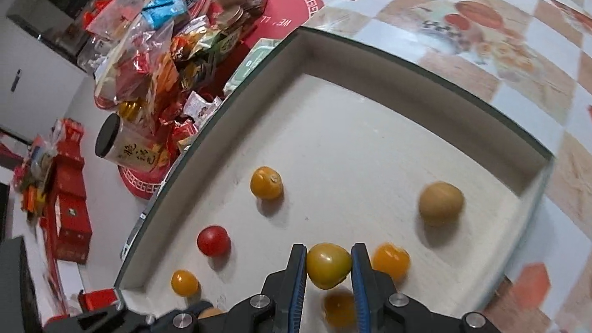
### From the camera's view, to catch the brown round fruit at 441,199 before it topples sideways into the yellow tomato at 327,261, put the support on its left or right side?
left

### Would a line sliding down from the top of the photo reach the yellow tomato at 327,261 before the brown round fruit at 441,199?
no

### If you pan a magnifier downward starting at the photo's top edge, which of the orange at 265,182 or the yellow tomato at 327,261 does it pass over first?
the orange

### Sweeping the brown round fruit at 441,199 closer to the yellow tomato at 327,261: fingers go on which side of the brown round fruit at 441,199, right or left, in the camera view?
right

